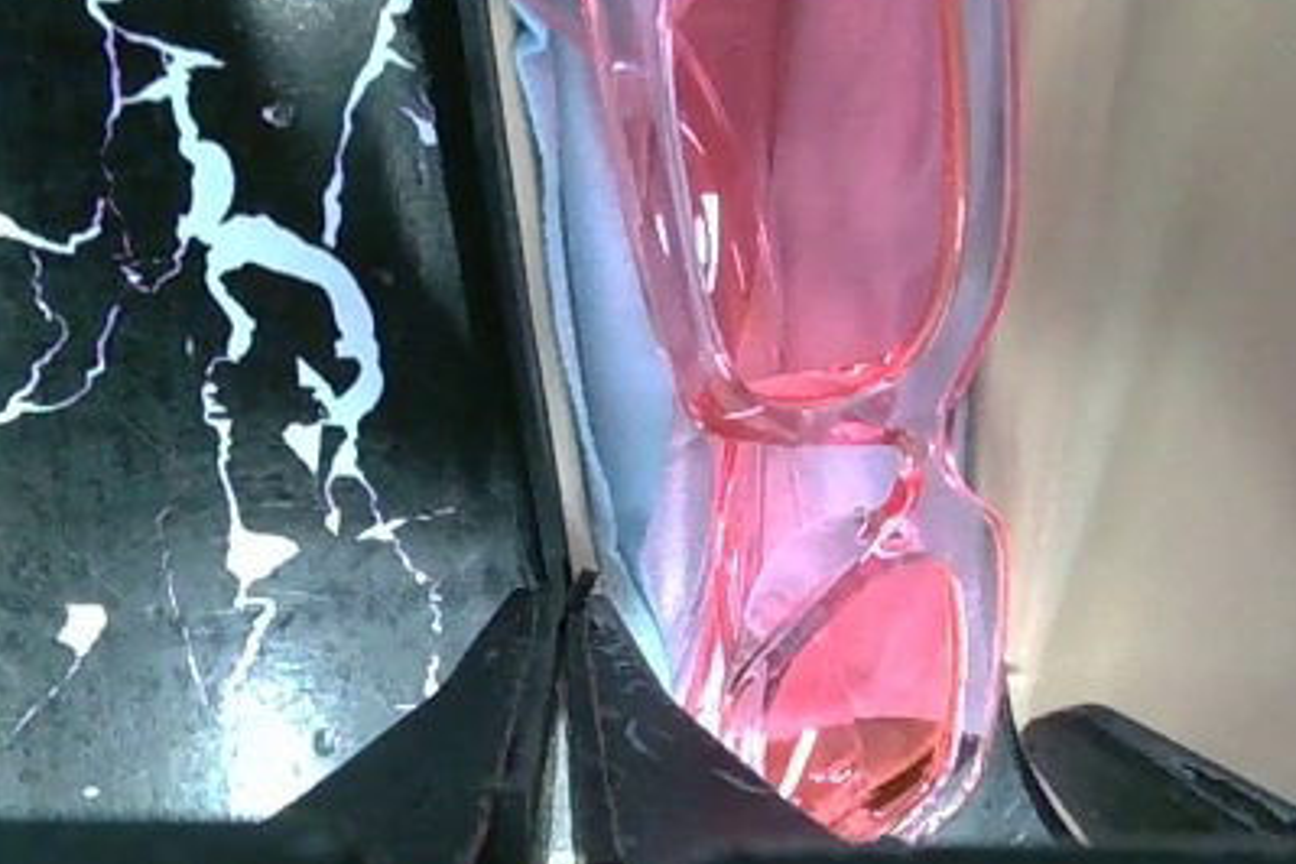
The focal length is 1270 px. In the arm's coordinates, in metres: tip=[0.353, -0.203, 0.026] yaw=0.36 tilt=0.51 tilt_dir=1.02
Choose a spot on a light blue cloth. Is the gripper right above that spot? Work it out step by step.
Light blue cloth: at (638, 443)
Where the gripper would land: (509, 548)
Gap right in the picture: about 0.006 m
Gap up in the picture: about 0.027 m
Picture right, in the arm's axes = (cos(yaw), sin(yaw)) = (cos(0.36), sin(0.36)) = (0.936, 0.352)
Picture up, in the arm's axes = (-sin(yaw), cos(yaw)) = (-0.352, 0.936)
Move = gap right * picture right + gap up * picture up = 0.006 * (0.936, 0.352) + 0.027 * (-0.352, 0.936) = (-0.004, 0.027) m
New position = tip + move = (0.353, -0.203) + (-0.004, 0.027) = (0.349, -0.176) m
Length of the move = sqrt((-0.004)^2 + 0.027^2) = 0.027 m
Lined up (within 0.02 m)? 0.027 >= 0.02, so no
